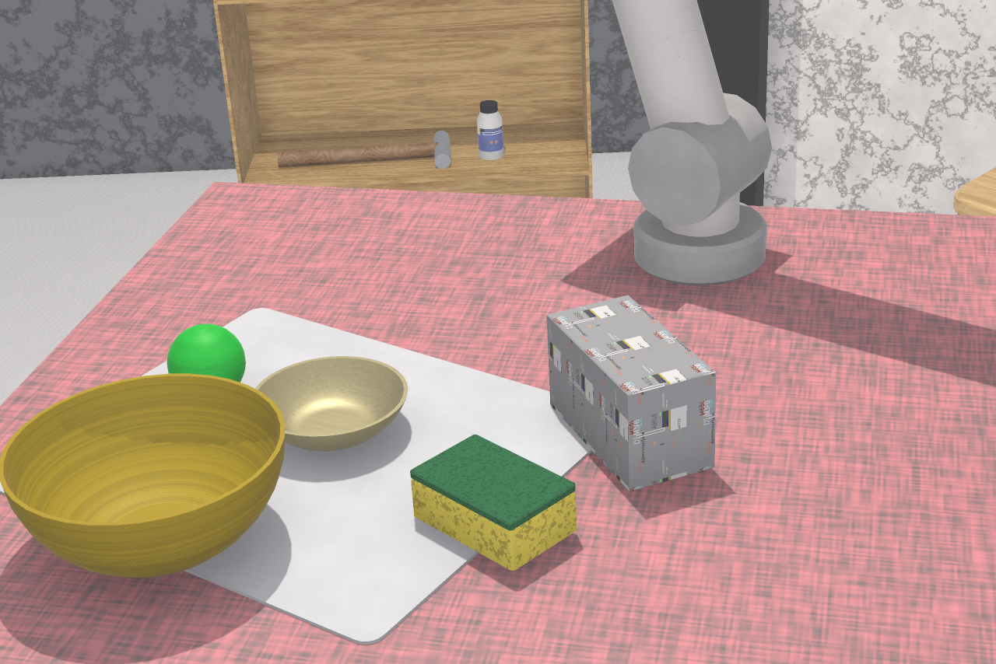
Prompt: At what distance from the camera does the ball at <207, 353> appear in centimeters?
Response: 116.0 centimeters

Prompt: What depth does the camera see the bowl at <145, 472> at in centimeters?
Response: 108.3 centimeters

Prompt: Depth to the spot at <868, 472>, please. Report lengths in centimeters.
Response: 107.2 centimeters

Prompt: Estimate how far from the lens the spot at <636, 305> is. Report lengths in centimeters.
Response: 113.3 centimeters

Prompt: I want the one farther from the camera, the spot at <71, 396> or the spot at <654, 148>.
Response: the spot at <654, 148>

